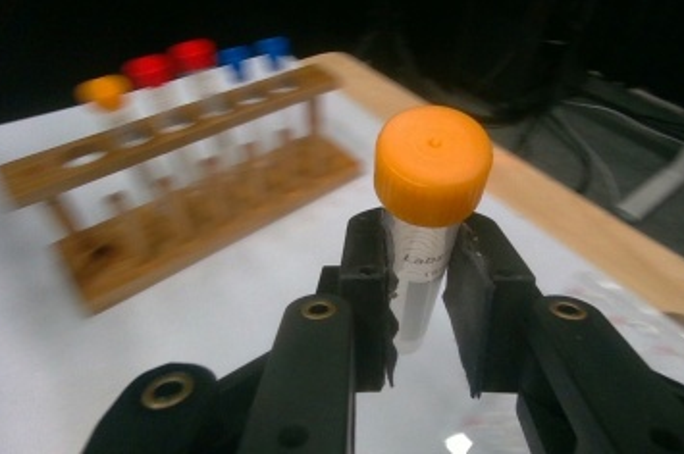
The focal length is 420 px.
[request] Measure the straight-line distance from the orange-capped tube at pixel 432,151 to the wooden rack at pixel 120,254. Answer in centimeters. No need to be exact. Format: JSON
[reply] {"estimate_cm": 30}
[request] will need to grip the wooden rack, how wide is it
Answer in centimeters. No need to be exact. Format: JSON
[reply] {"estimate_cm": 10}
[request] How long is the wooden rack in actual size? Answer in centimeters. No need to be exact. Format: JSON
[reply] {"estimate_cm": 22}
